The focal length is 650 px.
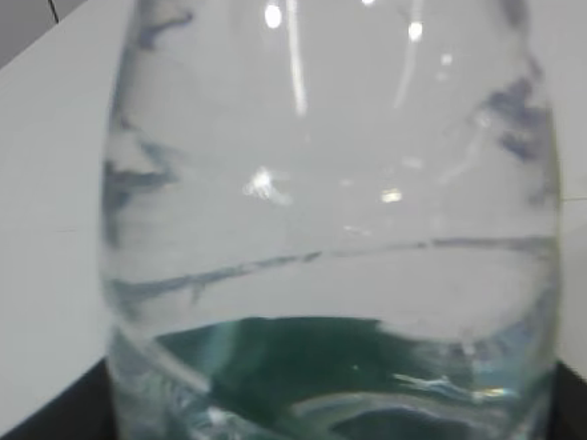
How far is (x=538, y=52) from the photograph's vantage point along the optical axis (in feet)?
1.441

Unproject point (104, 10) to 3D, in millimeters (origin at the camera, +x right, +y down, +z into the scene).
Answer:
(-192, -213, 666)

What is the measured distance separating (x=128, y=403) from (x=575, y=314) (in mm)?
190

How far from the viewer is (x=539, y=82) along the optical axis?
1.325 feet

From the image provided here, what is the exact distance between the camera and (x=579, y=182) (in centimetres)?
30.9

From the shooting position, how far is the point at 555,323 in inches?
9.35

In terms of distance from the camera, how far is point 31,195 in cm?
36.7

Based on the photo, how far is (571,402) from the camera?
0.087m

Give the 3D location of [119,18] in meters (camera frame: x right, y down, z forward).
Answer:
(-0.168, -0.195, 0.632)

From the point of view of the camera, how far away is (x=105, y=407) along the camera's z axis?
0.090 m

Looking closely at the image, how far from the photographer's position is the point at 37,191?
1.216 feet

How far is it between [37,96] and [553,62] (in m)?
0.365

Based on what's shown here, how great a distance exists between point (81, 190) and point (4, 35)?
65.1cm

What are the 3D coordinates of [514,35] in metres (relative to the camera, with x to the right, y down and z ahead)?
(0.161, -0.134, 0.468)

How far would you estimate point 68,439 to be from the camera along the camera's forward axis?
3.26 inches

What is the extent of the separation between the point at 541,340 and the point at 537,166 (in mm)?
124

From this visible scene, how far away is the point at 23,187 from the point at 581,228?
0.293 meters

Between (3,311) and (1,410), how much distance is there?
5.9 centimetres
